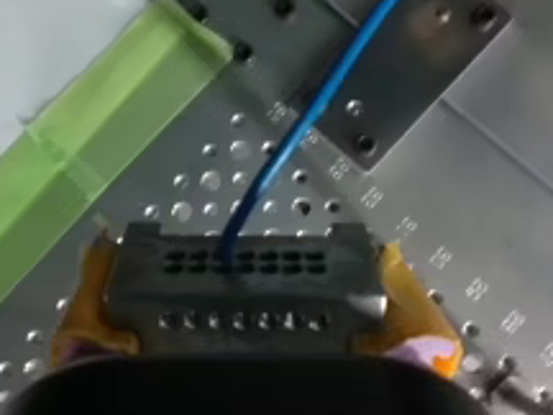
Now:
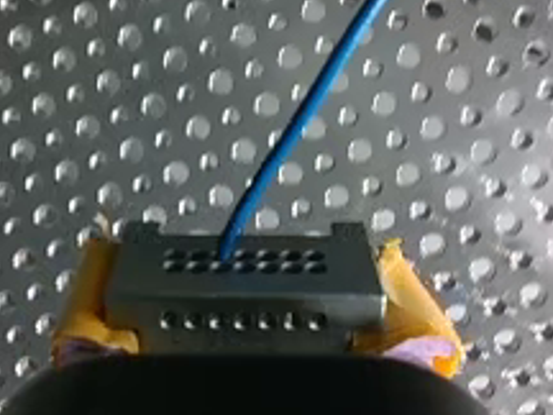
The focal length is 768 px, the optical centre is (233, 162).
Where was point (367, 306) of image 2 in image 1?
moved
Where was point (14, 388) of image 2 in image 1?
out of view
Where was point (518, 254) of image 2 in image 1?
out of view
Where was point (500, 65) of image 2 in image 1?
out of view
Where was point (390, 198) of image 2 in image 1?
out of view
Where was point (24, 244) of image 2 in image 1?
out of view
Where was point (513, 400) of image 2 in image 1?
out of view
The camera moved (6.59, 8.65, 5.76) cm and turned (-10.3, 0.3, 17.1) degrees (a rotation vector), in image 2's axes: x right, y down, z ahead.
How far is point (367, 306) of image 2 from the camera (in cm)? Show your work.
In image 1: it moved, so can't triangulate
Depth ~ 11.8 cm
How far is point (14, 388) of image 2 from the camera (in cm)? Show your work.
In image 1: out of view, so can't triangulate
Depth ~ 31.7 cm
